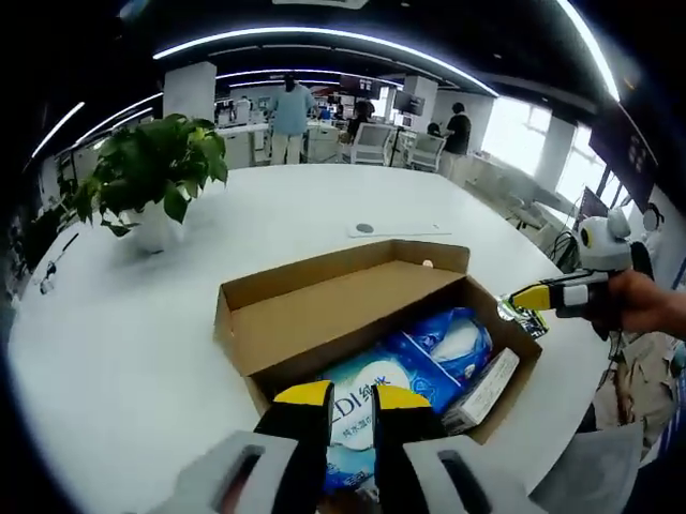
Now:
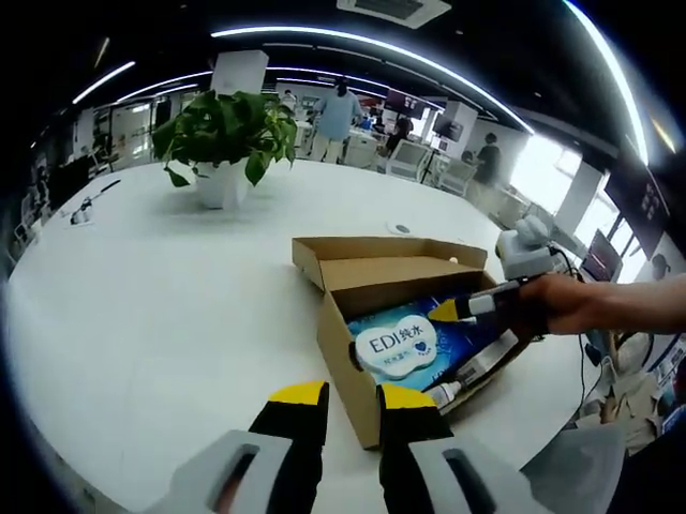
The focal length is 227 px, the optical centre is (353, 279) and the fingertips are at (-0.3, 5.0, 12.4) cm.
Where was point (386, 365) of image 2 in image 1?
[346, 438]
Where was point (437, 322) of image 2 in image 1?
[411, 363]
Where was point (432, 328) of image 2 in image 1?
[403, 374]
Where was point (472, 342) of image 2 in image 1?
[457, 380]
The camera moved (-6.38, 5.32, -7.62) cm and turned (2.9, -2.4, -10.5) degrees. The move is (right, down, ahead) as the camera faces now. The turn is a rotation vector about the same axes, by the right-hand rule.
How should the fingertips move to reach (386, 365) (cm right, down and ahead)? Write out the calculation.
Match in image 1: (346, 438)
Lens distortion: too large to triangulate
Depth by eye ≈ 23.5 cm
Right of the camera ≈ 3.6 cm
Down from the camera ≈ 9.5 cm
From the fingertips = (right, down, depth) - fingertips = (3.6, 9.5, 23.5) - (-0.3, 5.0, 12.4) = (3.9, 4.5, 11.1) cm
Between the fingers? no
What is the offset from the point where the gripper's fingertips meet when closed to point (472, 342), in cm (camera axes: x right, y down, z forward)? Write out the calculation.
Match in image 1: (457, 380)
Lens distortion: too large to triangulate
Depth by eye ≈ 27.5 cm
Right of the camera ≈ 16.5 cm
Down from the camera ≈ 8.7 cm
From the fingertips = (right, down, depth) - fingertips = (16.5, 8.7, 27.5) - (-0.3, 5.0, 12.4) = (16.8, 3.7, 15.1) cm
Between the fingers? no
